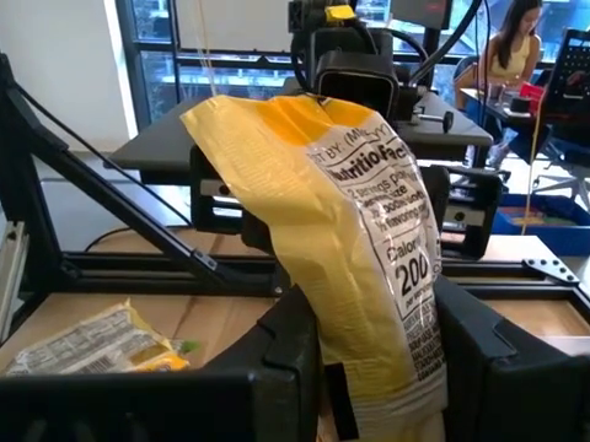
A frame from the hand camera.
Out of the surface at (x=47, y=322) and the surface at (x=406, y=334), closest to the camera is the surface at (x=406, y=334).
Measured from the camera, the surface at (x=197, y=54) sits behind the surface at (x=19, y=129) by 2.421 m.
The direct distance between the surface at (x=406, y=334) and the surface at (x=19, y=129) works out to 0.517 m.
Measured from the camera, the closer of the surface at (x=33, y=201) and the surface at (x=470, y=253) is the surface at (x=470, y=253).
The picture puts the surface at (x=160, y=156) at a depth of 0.836 m.
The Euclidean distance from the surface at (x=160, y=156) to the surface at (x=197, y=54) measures 2.333 m.
